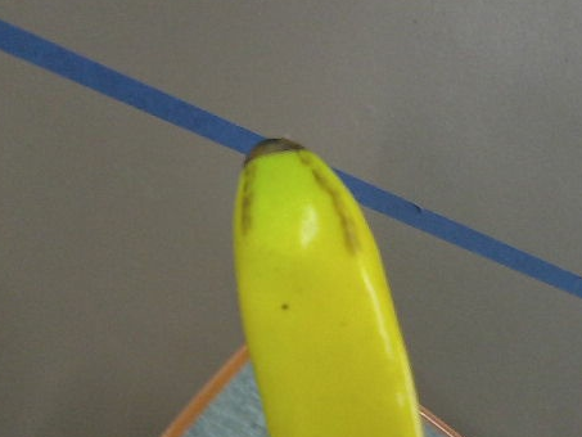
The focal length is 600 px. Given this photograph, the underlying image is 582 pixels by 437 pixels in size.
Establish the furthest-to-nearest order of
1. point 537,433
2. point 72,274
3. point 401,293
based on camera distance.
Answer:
point 537,433
point 401,293
point 72,274

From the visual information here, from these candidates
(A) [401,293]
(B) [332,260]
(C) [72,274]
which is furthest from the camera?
(A) [401,293]

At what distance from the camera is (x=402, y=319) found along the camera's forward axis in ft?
0.881

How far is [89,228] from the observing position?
22.8 cm

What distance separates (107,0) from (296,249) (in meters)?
0.152

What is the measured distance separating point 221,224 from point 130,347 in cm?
6.0

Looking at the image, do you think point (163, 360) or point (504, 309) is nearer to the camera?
point (163, 360)

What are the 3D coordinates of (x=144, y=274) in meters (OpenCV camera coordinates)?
(-0.057, 0.022, 0.234)

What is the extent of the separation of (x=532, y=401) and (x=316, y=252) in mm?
212

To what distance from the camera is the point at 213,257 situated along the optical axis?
243 millimetres

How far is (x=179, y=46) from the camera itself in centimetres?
24.0

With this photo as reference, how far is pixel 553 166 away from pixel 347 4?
5.16 inches

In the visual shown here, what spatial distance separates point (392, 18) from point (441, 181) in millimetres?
77

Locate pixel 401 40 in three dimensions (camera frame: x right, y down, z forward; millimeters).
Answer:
(50, -81, 271)

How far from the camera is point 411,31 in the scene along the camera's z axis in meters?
0.273

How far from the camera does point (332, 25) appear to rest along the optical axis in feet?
0.855

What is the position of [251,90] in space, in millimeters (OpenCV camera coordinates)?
(-16, -53, 249)

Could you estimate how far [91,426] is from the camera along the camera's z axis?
0.227m

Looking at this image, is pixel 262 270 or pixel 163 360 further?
pixel 163 360

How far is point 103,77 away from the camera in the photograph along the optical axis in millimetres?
231

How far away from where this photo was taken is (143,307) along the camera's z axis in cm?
23.4

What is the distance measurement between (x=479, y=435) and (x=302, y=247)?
0.197 meters

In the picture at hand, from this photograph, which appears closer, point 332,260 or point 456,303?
point 332,260
